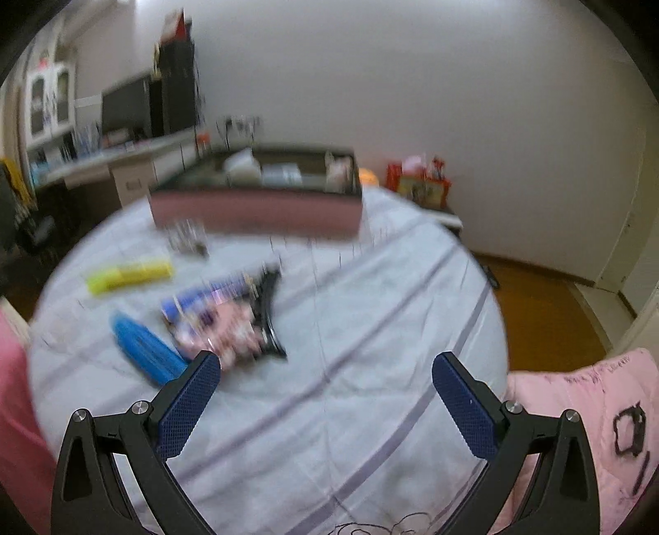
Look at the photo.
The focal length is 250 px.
which one closer to camera, the spot at pixel (281, 364) or the spot at pixel (352, 104)?
(1) the spot at pixel (281, 364)
(2) the spot at pixel (352, 104)

1

How far is the spot at pixel (162, 358) away from the spot at pixel (281, 364)?
(1) 15 cm
(2) 8 cm
(3) 4 cm

2

How far off is the spot at pixel (372, 260) from whoever took this picture?
(1) 36 cm
(2) 25 cm

2

How far is it from the spot at pixel (352, 104) over to the spot at pixel (372, 260)?
(1) 54 cm
(2) 125 cm
(3) 82 cm

2

I want to know how far the spot at pixel (162, 358) is from the camera.
(1) 24 cm
(2) 13 cm

2

